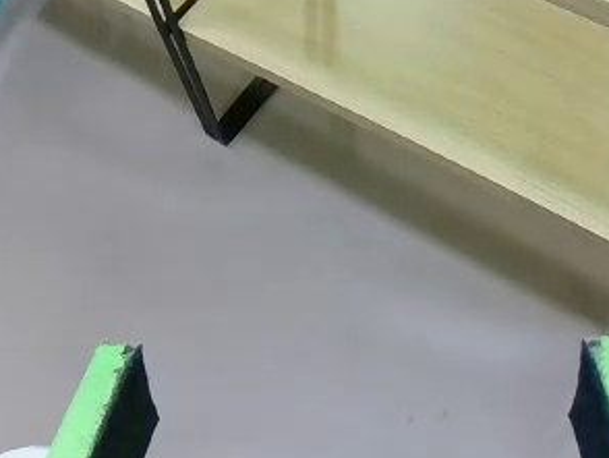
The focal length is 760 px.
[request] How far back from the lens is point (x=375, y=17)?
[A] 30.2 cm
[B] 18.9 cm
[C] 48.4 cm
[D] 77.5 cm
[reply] C
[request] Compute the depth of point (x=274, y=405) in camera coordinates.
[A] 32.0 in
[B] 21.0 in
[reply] B
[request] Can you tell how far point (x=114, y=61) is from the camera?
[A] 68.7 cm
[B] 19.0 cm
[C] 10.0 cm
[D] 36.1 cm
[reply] A
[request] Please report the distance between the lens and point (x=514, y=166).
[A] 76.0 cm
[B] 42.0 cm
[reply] B
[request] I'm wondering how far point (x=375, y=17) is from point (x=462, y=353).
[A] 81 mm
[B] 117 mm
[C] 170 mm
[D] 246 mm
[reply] D
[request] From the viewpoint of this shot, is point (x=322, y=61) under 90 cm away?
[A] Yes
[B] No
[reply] A
